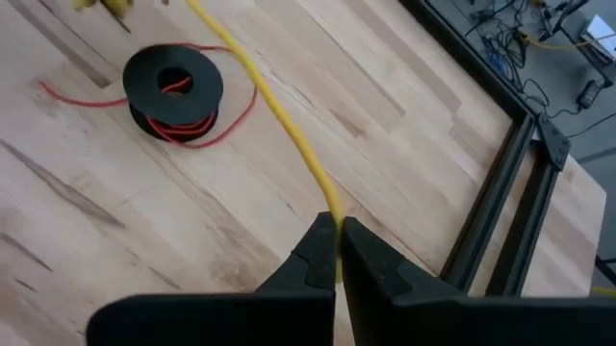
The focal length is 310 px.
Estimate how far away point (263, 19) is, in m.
0.32
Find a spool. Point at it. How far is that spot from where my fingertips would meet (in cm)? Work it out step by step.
Where the fingertips would meet: pixel (339, 228), depth ≈ 10.9 cm
Spool: pixel (166, 65), depth ≈ 22.8 cm
Forward = object depth − fingertip depth = 22.8 − 10.9 = 11.9 cm
Right of the fingertips ≈ -11.6 cm
Down from the fingertips ≈ -9.9 cm
Straight-line distance = √(forward² + right² + down²) = √(11.9² + (-11.6)² + (-9.9)²) = 19.3 cm
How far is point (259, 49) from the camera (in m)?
0.30
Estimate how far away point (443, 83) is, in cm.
39.4
